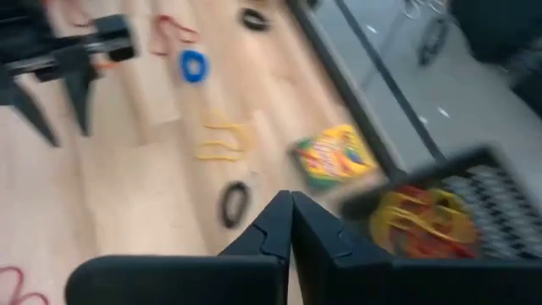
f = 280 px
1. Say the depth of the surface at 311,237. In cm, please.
7.6 centimetres
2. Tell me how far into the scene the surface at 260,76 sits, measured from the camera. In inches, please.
17.3 inches
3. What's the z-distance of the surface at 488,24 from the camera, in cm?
180.6 centimetres
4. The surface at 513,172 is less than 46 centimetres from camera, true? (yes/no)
yes
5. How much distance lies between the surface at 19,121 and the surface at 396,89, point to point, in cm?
172.3 centimetres
